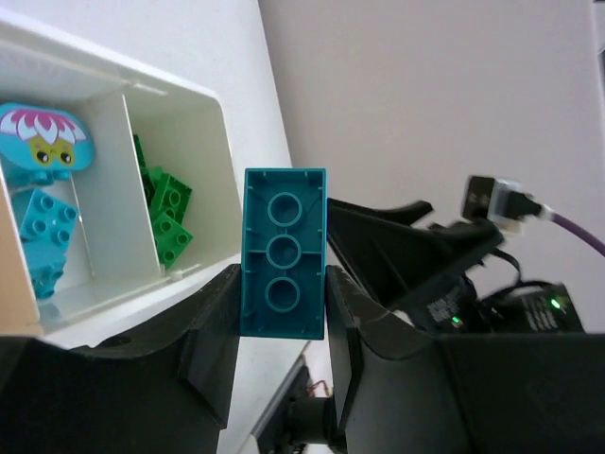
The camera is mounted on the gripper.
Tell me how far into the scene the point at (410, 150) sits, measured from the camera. ~698 mm
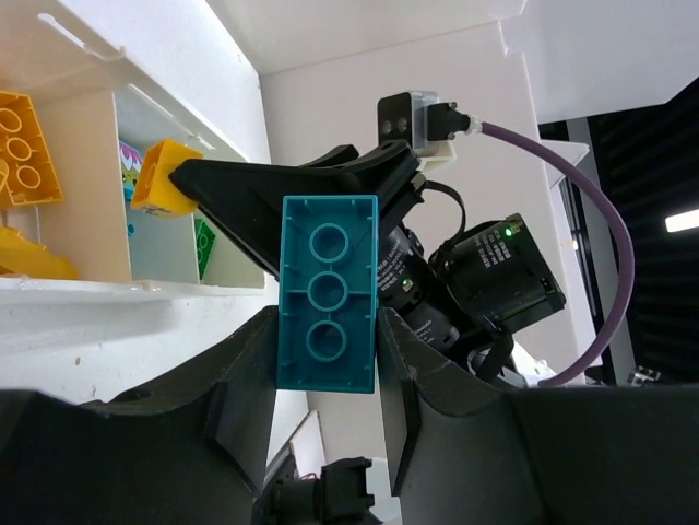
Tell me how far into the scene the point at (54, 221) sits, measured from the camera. ~267 mm
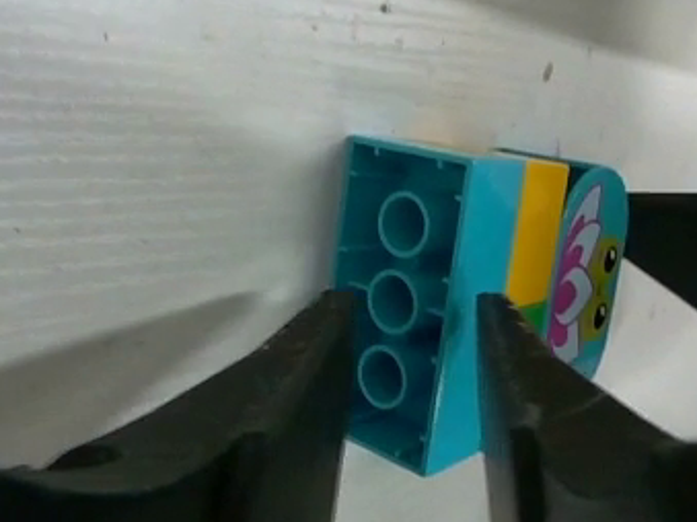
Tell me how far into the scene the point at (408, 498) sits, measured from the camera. ~214 mm
